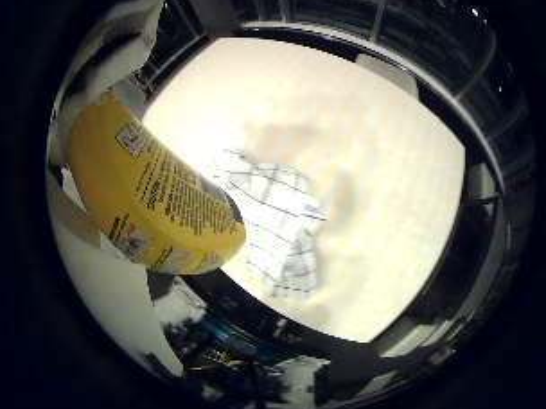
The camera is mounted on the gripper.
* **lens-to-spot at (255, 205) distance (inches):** 12
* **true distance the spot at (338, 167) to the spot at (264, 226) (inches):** 10
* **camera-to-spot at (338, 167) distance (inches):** 14
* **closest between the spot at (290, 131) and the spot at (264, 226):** spot at (264, 226)
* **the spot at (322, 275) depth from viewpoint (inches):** 14
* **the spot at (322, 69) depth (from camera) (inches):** 14
